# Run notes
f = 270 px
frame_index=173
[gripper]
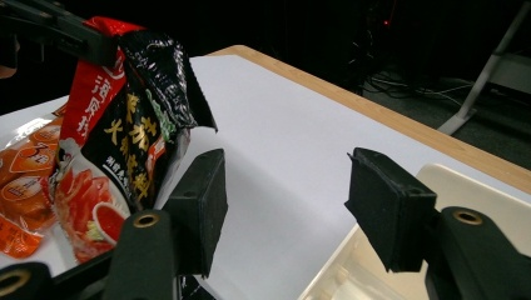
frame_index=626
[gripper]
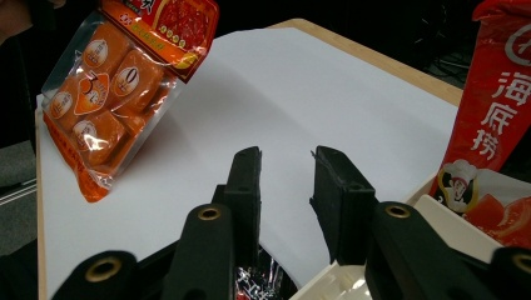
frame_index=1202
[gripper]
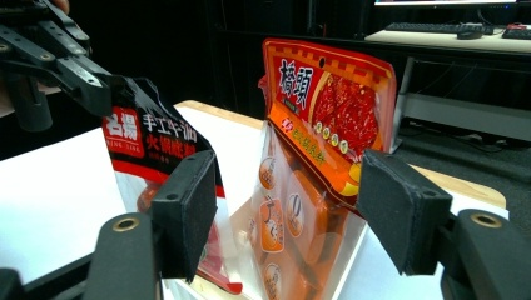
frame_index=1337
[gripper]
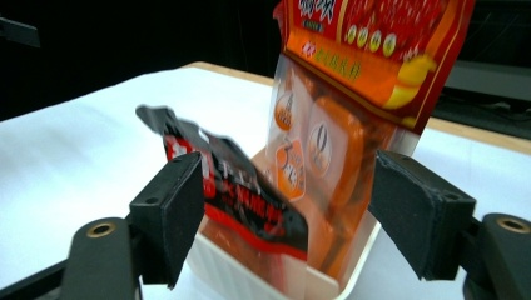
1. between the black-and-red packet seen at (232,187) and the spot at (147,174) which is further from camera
The spot at (147,174)
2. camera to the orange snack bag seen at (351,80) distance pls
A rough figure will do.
About 16 centimeters
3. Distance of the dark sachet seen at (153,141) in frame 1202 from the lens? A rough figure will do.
About 16 centimeters
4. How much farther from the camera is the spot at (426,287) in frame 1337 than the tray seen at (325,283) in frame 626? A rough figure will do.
4 centimeters
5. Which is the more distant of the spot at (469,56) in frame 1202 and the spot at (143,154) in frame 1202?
The spot at (469,56) in frame 1202
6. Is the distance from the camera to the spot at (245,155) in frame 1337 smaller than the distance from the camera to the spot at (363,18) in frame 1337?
Yes
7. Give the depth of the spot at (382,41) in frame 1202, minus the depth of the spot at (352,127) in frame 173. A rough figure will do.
71 centimeters
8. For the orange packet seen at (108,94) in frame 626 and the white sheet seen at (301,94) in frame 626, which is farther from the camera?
The white sheet
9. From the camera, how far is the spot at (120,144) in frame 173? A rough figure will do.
About 20 centimeters
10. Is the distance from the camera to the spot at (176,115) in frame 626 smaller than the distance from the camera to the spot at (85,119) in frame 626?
No
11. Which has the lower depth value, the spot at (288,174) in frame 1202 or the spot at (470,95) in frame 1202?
The spot at (288,174) in frame 1202
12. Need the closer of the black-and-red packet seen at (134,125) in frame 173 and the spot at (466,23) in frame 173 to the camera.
The black-and-red packet seen at (134,125) in frame 173
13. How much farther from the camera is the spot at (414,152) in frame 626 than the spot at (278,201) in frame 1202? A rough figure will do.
6 centimeters
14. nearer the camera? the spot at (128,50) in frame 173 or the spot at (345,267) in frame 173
The spot at (128,50) in frame 173
